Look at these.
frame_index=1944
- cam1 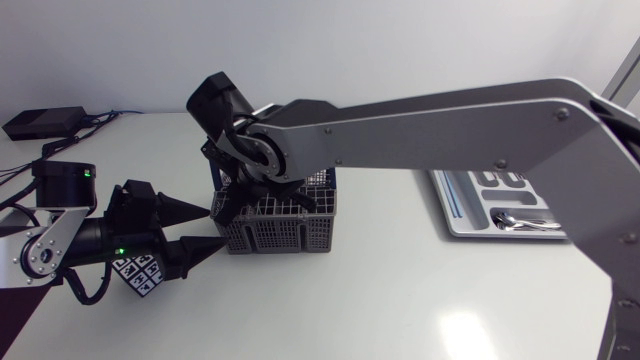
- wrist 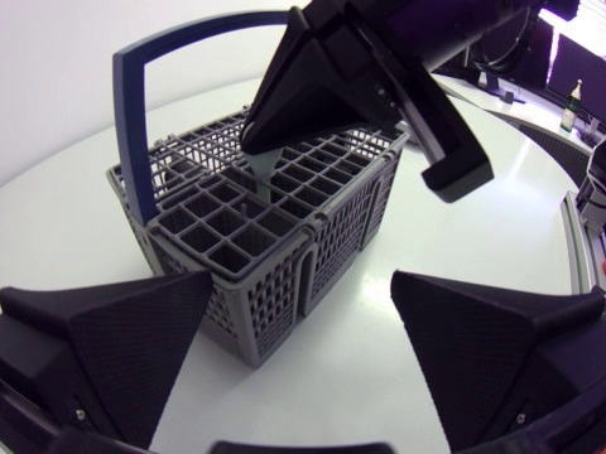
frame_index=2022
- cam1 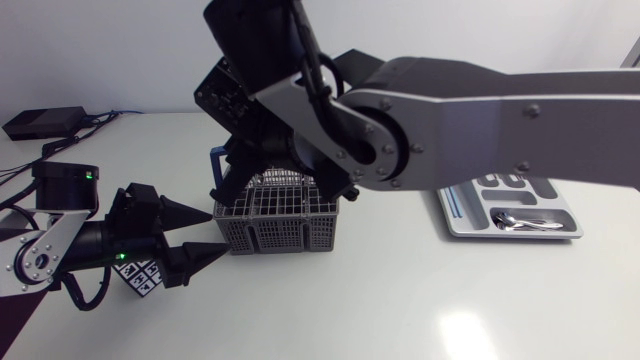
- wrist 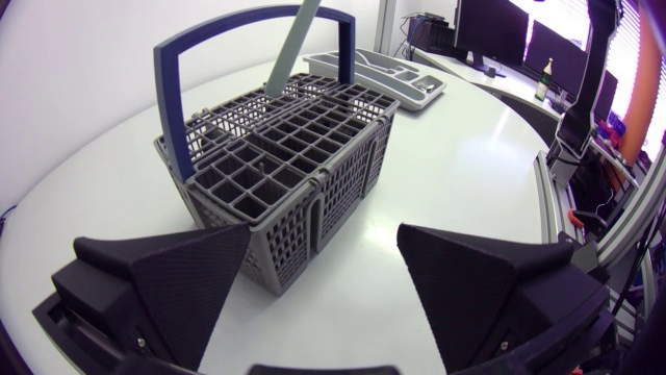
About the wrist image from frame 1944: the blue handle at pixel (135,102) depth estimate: 105 mm
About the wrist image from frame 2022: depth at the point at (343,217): 251 mm
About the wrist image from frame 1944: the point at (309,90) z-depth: 109 mm
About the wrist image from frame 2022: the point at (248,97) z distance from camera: 249 mm
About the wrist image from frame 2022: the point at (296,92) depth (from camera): 253 mm
